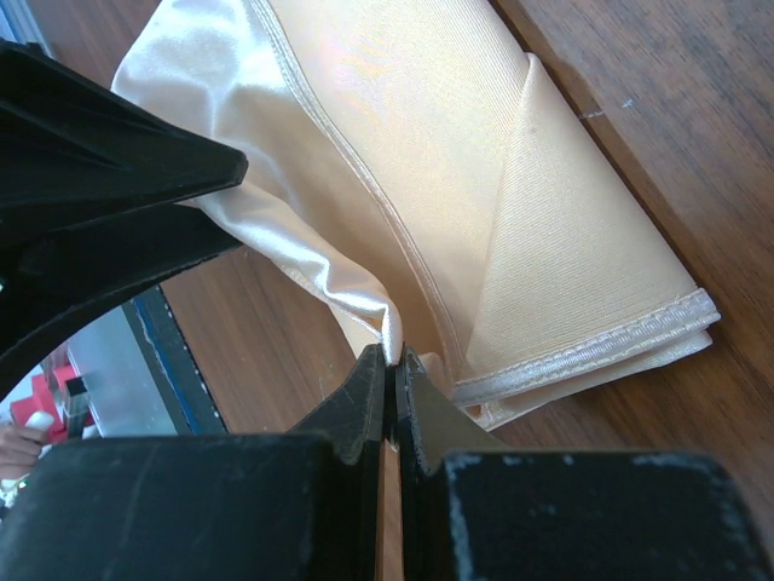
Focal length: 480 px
* **left/right shift for the cloth near (426,187):** right 11 millimetres
* **the cloth near (426,187) depth along approach from the jaw tips:** 49 millimetres
